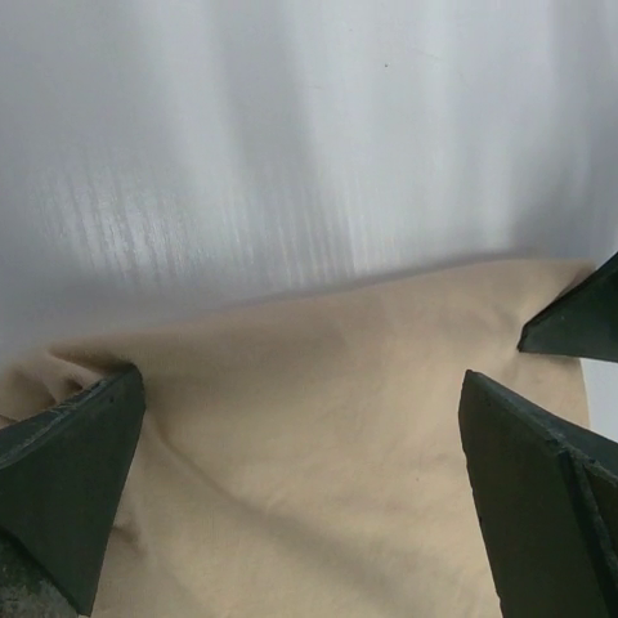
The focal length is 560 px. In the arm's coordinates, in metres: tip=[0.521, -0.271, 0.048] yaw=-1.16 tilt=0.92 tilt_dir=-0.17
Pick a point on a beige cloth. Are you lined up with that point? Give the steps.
Beige cloth: pixel (314, 451)
Going straight down, the gripper lands at: (256, 362)
Offset right in the image ~ 0.024 m
Offset up in the image ~ -0.035 m
Image right, in the arm's axes = (cos(yaw), sin(yaw)) = (cos(-1.16), sin(-1.16)) = (0.399, -0.917)
Image up, in the arm's axes = (-sin(yaw), cos(yaw)) = (0.917, 0.399)
Move = offset right * image right + offset up * image up = 0.024 * (0.399, -0.917) + (-0.035) * (0.917, 0.399) = (-0.023, -0.036) m
New position = tip + move = (0.521, -0.271) + (-0.023, -0.036) = (0.498, -0.307) m
Distance to move = sqrt((-0.023)**2 + (-0.036)**2) = 0.043 m
Lined up (within 0.02 m)? 0.043 >= 0.02, so no
